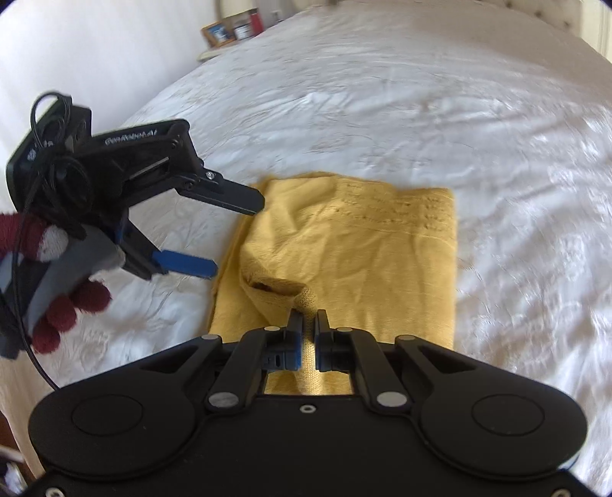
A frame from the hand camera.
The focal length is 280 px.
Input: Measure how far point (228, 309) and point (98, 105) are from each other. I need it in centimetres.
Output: ~131.5 centimetres
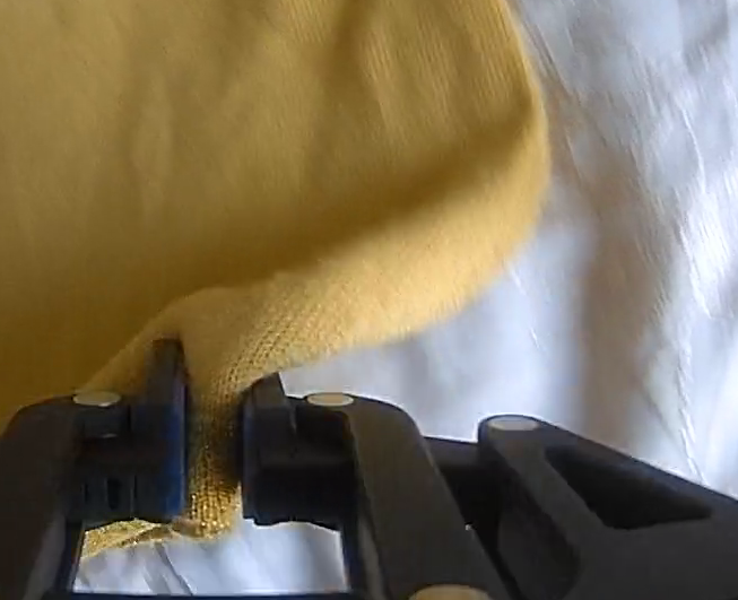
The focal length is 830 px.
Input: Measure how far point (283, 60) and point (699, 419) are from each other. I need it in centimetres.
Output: ~13.1 centimetres
